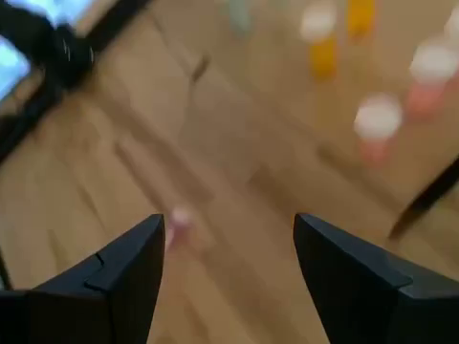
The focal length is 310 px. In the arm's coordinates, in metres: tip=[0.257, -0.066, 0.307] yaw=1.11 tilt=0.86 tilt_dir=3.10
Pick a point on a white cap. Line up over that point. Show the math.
White cap: pixel (378, 120)
Where the gripper would land: (327, 281)
Error right in the picture ≈ 0.091 m
Error up in the picture ≈ 0.188 m
Picture right, in the arm's axes = (cos(yaw), sin(yaw)) = (cos(1.11), sin(1.11)) = (0.445, 0.896)
Picture up, in the arm's axes = (-sin(yaw), cos(yaw)) = (-0.896, 0.445)
Move = error right × picture right + error up × picture up = 0.091 × (0.445, 0.896) + 0.188 × (-0.896, 0.445) = (-0.128, 0.165) m
Goal = tip + move = (0.257, -0.066) + (-0.128, 0.165) = (0.129, 0.099) m
Length of the move = √((-0.128)² + 0.165²) = 0.209 m
Lined up to begin with (within 0.02 m)? 0.209 ≥ 0.02, so no
